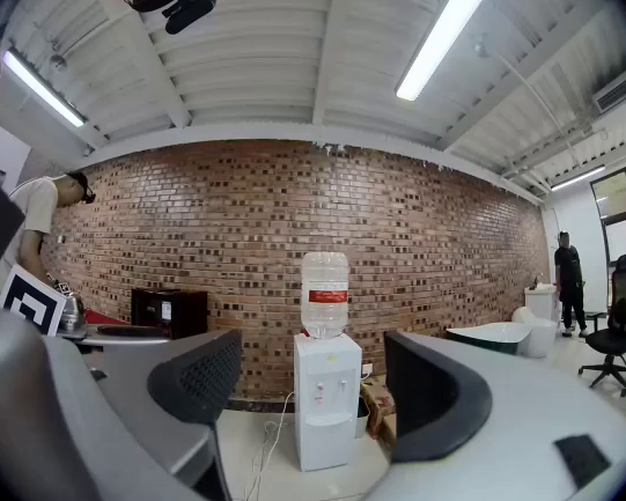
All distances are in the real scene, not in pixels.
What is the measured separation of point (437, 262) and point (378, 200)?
2.818 feet

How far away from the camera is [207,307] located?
1230mm

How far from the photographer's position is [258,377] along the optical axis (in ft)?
3.96

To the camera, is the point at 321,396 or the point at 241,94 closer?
the point at 321,396

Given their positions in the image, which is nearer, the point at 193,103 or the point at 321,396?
the point at 321,396

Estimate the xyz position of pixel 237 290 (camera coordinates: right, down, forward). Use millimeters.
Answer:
(-582, 317, 1277)

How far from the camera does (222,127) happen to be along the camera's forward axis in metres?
1.43

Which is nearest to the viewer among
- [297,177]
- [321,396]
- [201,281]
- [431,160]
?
[321,396]

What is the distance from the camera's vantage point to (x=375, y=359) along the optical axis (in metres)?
1.34

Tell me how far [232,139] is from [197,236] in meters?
0.99

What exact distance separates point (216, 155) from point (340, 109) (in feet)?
4.47

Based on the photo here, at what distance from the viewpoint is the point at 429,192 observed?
1625mm

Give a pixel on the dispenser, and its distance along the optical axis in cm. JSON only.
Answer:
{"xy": [329, 403], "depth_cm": 70.1}

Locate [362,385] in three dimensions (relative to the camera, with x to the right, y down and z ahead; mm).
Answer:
(402, 1099, 1192)

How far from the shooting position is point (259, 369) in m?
1.22

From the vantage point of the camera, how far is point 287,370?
4.083ft

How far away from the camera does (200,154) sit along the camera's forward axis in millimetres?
1368

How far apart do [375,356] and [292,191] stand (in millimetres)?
1599
